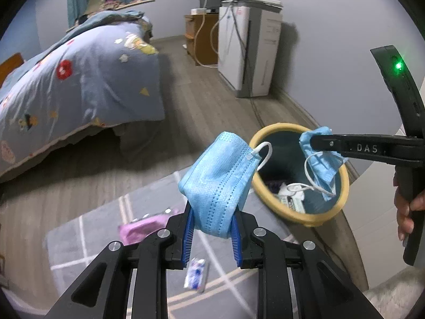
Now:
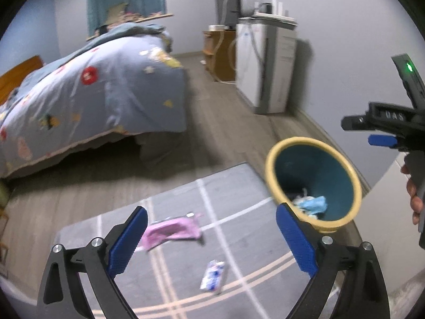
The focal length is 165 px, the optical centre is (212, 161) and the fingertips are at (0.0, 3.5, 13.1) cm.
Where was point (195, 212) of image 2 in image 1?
[172, 208]
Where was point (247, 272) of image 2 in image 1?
[230, 269]
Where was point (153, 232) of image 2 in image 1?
[132, 231]
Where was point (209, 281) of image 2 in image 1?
[192, 280]
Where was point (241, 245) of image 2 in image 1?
[222, 241]
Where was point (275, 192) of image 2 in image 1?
[255, 182]
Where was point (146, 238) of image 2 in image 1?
[126, 238]
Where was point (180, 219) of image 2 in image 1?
[157, 216]
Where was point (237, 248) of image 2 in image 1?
[217, 244]
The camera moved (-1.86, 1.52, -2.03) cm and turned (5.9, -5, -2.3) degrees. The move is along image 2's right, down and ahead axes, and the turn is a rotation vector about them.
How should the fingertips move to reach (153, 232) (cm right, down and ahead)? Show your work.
In image 1: (132, 231)
Lens distortion: too large to triangulate
Depth by eye: about 26.2 cm
Right of the camera: about -10.7 cm
Down from the camera: about 12.6 cm
From the fingertips = (right, down, depth) - fingertips = (-10.7, 12.6, 26.2) - (0.0, 3.5, 13.1) = (-10.7, 9.1, 13.1) cm
Would the fingertips close on that exact spot? no
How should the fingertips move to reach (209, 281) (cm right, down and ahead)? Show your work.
In image 1: (192, 280)
Lens distortion: noticeable, but triangulation still works here
With the camera's turn undone = (192, 280) rotated by (-5.9, 5, 2.3) degrees = (200, 306)
Parallax in y = 306 - 281 = 25 px
Pixels from centre = 306 - 161 = 145 px
Depth = (focal length * move down - pixels from centre * move ahead) / parallax = (165 * 1.52 - 145 * (-2.03)) / 25 = (250.8 - (-294.35)) / 25 = 545.15 / 25 = 21.8 cm
Right of the camera: about -0.5 cm
Down from the camera: about 19.8 cm
From the fingertips = (right, down, depth) - fingertips = (-0.5, 19.8, 21.8) - (0.0, 3.5, 13.1) = (-0.5, 16.3, 8.7) cm
Would the fingertips close on that exact spot? no
